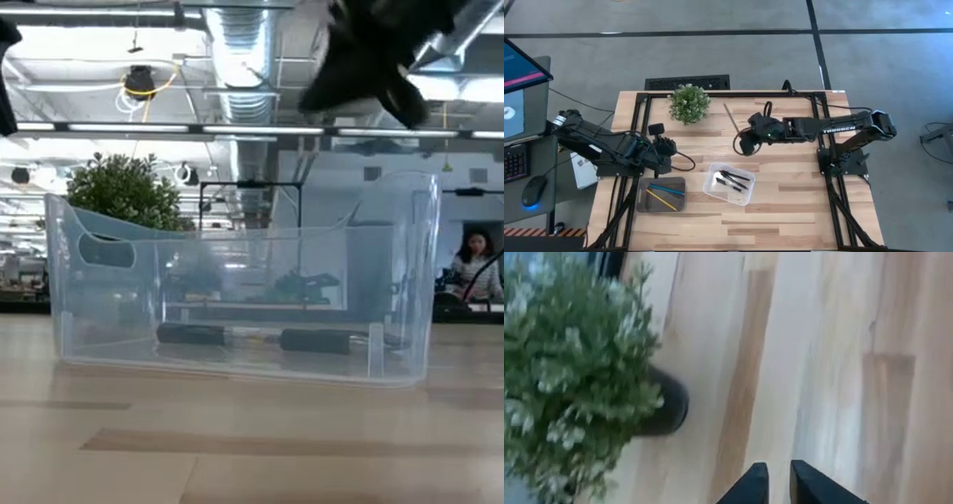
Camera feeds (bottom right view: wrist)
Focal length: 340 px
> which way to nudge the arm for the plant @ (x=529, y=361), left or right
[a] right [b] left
[b] left
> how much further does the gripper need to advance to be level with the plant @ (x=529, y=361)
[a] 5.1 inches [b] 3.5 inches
[b] 3.5 inches
